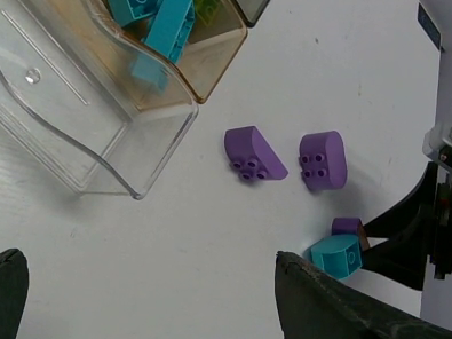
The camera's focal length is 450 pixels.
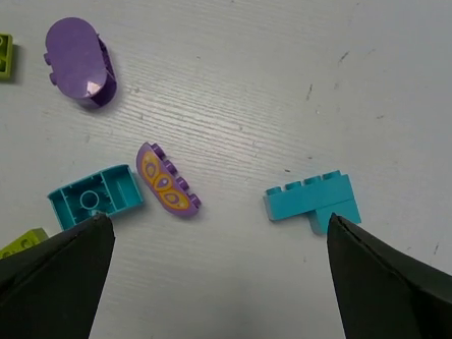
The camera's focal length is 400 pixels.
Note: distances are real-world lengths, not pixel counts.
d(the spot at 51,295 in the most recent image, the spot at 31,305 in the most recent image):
0.010 m.
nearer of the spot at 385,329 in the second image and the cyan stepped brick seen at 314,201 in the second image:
The spot at 385,329 in the second image.
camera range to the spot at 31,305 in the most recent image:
0.092 m.
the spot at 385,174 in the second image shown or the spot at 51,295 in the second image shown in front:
The spot at 51,295 in the second image shown.
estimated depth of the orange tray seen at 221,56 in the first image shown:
0.335 m.
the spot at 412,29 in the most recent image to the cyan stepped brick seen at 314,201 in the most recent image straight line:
0.180 m.
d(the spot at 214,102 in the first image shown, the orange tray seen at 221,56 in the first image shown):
0.076 m.
